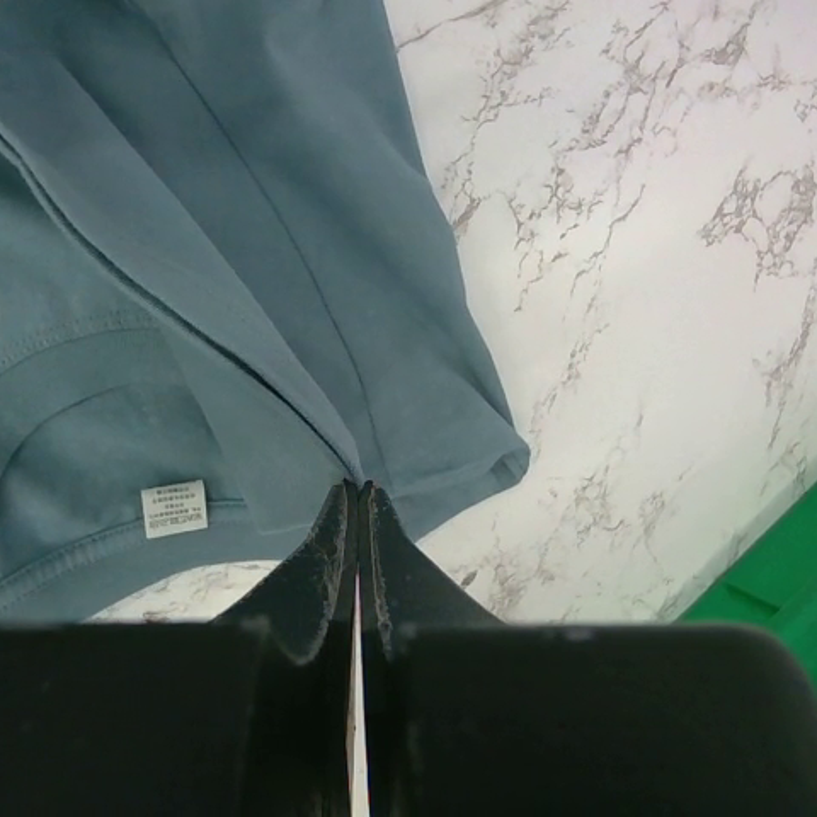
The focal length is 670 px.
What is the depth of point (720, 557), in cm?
40.7
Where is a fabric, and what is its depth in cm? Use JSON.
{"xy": [179, 179], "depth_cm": 25.3}
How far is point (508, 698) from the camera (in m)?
0.03
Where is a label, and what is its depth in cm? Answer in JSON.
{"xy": [176, 509], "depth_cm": 26.9}
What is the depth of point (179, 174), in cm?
25.3
